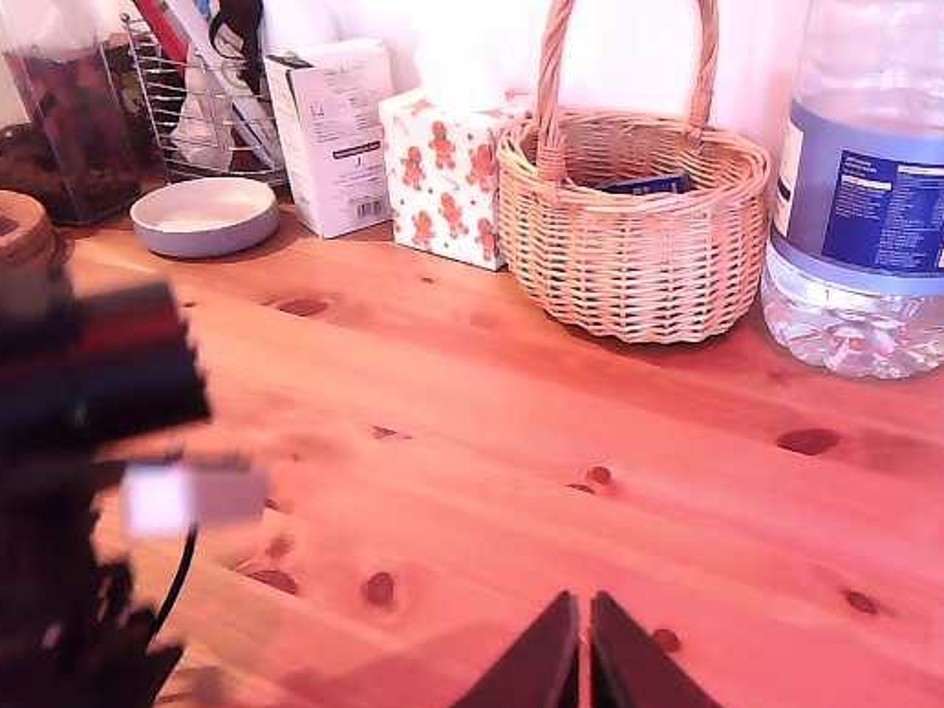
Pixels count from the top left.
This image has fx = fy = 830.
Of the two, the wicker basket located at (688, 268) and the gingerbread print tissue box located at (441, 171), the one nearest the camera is the wicker basket.
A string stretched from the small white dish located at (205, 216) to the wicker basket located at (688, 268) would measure 18.7 inches.
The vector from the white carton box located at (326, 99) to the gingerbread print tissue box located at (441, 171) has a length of 4.6 inches.
